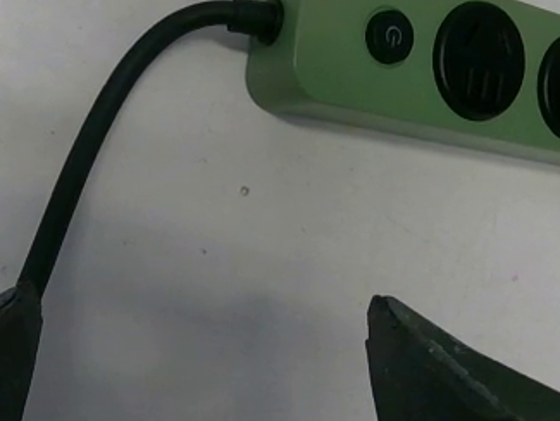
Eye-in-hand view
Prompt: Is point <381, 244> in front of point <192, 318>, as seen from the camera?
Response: No

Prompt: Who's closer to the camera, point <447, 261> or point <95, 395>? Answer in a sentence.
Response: Point <95, 395> is closer.

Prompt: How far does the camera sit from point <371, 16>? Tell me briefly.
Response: Roughly 19.7 centimetres.

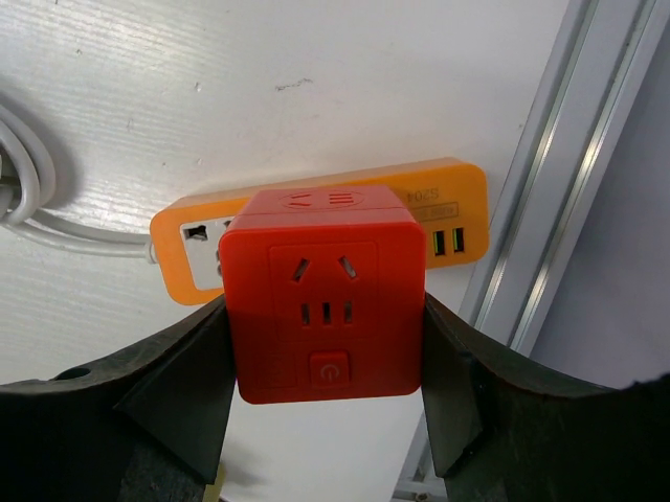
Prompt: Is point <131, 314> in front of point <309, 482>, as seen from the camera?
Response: Yes

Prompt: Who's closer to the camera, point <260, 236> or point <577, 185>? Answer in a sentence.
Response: Point <260, 236> is closer.

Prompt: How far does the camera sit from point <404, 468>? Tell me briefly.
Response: Roughly 28.5 centimetres.

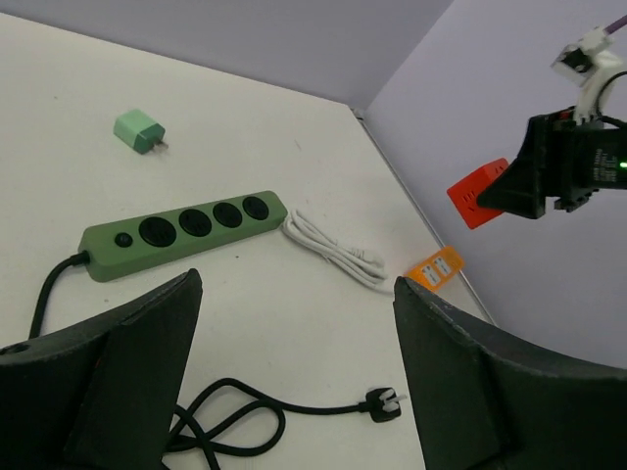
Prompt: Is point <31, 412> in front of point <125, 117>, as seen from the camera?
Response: Yes

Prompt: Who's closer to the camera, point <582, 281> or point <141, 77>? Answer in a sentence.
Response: Point <141, 77> is closer.

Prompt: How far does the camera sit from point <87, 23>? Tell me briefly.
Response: Roughly 52.8 centimetres.

